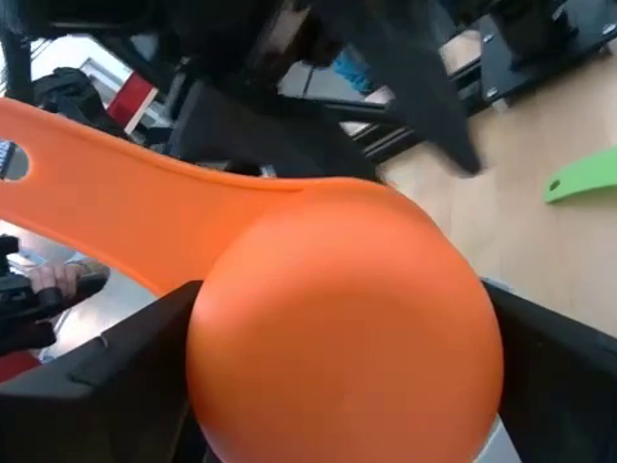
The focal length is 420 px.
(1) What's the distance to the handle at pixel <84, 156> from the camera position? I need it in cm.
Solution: 10.5 centimeters.
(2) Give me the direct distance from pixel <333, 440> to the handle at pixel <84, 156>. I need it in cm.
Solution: 8.9 centimeters.
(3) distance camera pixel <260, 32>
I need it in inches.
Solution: 5.5 inches.
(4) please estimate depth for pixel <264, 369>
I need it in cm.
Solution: 7.5 centimeters.
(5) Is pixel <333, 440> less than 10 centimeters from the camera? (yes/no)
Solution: Yes.
